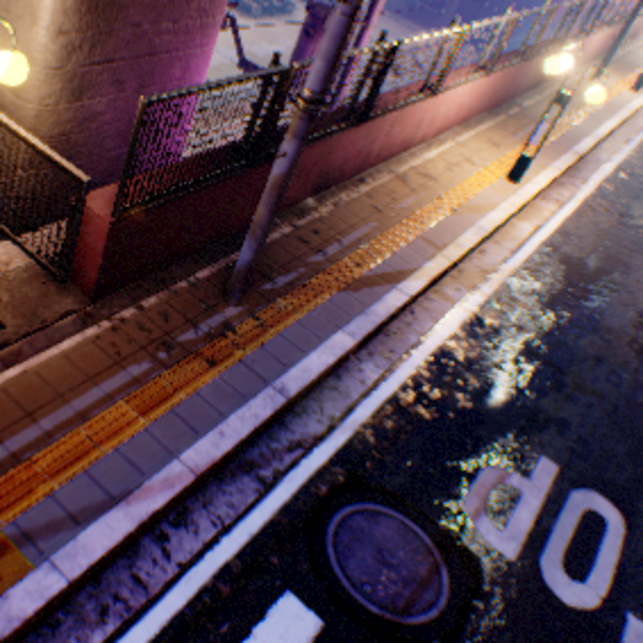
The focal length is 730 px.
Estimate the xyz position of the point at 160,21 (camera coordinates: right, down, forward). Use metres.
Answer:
(-1.80, -3.36, 7.67)

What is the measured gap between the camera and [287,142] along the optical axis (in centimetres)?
656

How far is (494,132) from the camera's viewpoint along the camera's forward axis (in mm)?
15036

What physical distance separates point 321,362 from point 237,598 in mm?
2696

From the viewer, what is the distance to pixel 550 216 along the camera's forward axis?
13.2 m

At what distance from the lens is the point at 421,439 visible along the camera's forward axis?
7.62m

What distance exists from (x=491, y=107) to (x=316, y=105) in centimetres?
1067

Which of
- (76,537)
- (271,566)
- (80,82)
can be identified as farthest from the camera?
(80,82)

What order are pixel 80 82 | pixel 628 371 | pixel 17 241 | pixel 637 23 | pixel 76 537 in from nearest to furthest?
pixel 76 537 < pixel 17 241 < pixel 80 82 < pixel 628 371 < pixel 637 23

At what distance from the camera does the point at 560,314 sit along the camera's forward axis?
34.9 feet

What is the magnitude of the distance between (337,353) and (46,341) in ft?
9.89

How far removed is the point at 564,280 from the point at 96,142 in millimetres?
7121

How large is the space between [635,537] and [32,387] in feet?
19.0

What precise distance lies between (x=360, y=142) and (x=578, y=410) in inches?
174

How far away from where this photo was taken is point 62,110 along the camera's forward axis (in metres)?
7.19

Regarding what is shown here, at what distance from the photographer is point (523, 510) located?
7.45 m

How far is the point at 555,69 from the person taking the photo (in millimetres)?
11879

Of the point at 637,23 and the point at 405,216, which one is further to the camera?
the point at 637,23

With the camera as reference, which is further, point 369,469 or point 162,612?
point 369,469

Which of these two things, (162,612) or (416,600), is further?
(416,600)

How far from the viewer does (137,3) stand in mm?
7182

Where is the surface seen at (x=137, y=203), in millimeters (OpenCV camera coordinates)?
(-1683, -1080, 6352)

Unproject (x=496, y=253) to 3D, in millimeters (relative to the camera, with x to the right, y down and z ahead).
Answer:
(2453, -1061, 11380)
